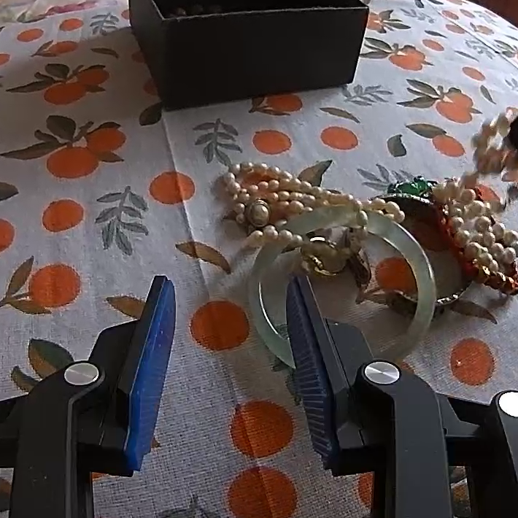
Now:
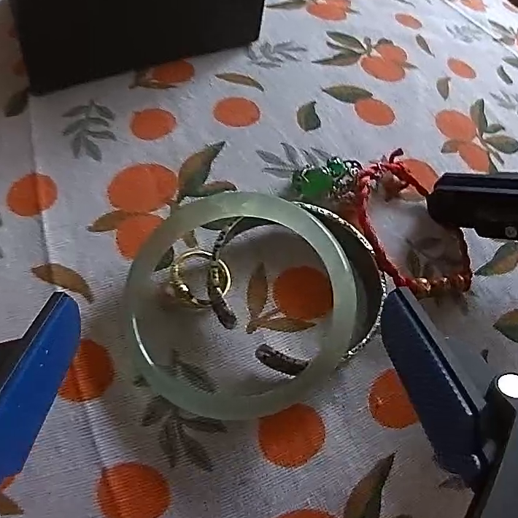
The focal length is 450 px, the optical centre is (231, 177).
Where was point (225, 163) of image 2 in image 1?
[333, 176]
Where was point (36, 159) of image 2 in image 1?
[173, 160]
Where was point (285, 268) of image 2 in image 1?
[384, 258]
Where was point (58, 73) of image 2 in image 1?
[189, 93]
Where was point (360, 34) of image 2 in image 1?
[434, 83]
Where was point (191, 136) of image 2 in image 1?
[304, 153]
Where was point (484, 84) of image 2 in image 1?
out of view
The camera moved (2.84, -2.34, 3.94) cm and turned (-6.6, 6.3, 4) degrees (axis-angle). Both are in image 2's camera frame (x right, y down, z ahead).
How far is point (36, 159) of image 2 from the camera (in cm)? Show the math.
In image 1: (173, 160)
Lens distortion: too large to triangulate
Estimated depth ~ 17.8 cm
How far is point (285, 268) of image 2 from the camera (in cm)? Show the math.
In image 1: (384, 258)
Lens distortion: too large to triangulate
Estimated depth ~ 15.7 cm
